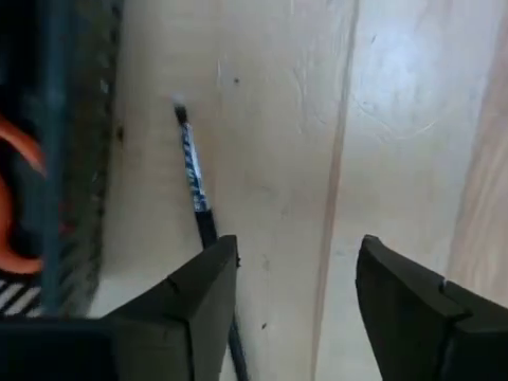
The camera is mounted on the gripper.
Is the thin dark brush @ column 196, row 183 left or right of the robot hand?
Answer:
left
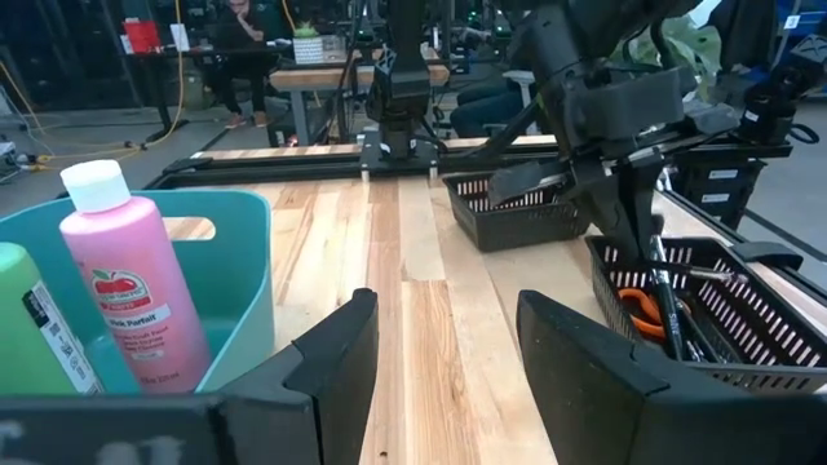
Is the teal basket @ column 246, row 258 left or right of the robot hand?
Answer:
left
